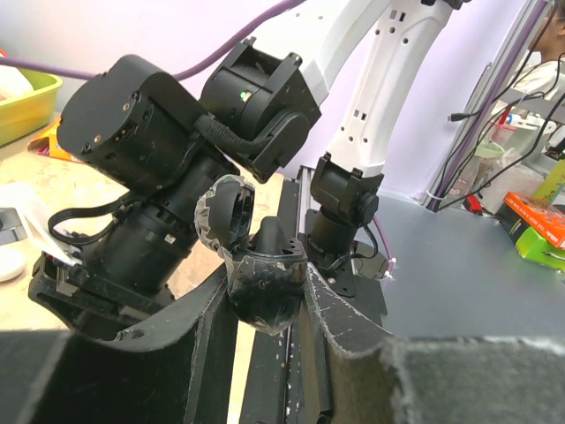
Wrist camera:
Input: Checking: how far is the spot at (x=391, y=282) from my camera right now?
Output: Approx. 50.1 cm.
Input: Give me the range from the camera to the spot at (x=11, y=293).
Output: Approx. 33.0 cm.
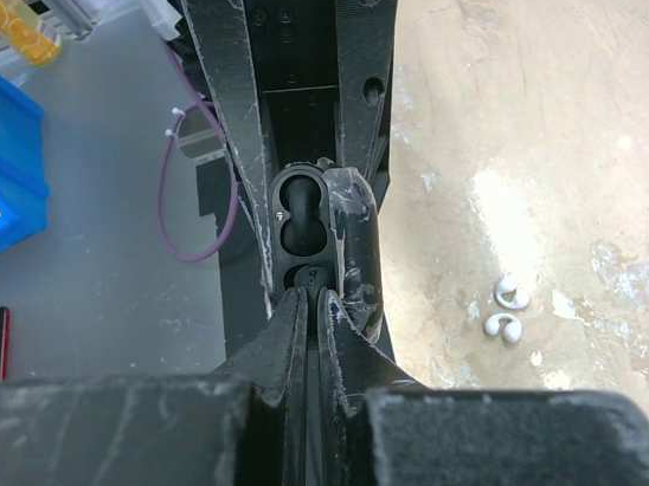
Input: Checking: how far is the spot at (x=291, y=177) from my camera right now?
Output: Approx. 16.0 cm.
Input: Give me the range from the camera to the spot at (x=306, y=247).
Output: Approx. 16.0 cm.
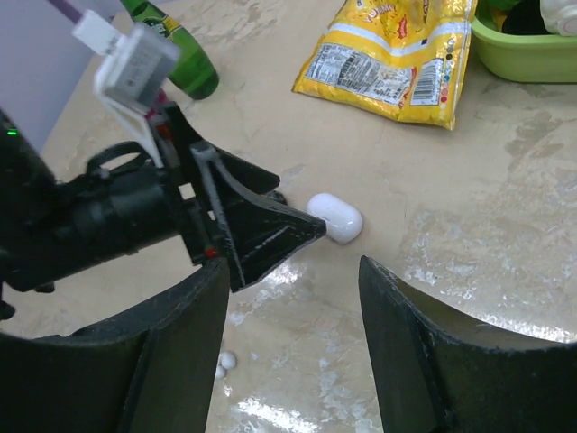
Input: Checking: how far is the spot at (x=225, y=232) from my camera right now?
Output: Approx. 21.5 cm.
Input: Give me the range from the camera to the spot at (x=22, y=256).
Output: Approx. 20.3 cm.
